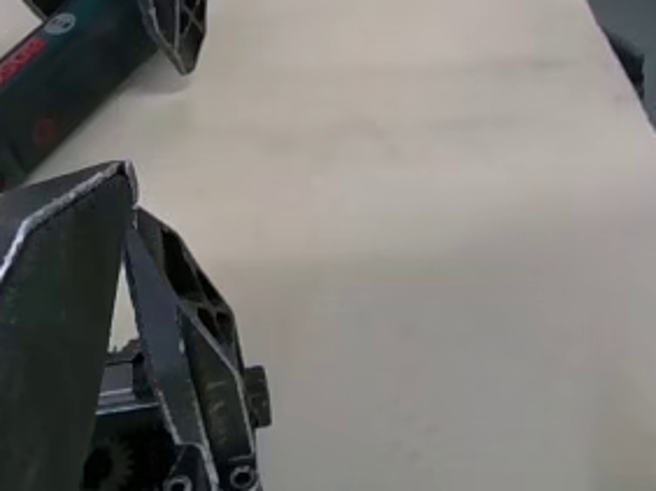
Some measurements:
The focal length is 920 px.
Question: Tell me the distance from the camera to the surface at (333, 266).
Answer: 12.4 inches.

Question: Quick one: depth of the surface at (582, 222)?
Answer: 12.4 inches.

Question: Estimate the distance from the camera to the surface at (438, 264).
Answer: 12.2 inches.

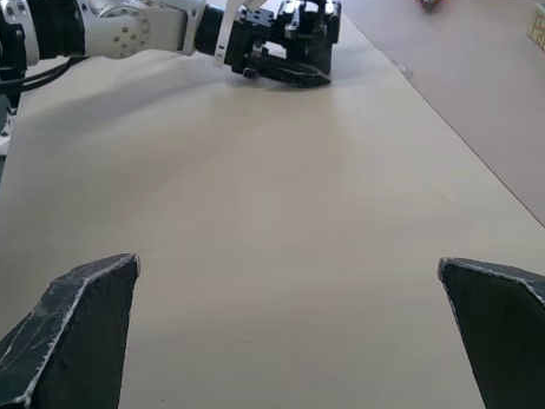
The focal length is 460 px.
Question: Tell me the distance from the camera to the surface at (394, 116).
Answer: 16.6 inches.

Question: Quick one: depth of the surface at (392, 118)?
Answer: 16.5 inches.

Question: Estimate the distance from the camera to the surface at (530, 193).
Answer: 13.3 inches.

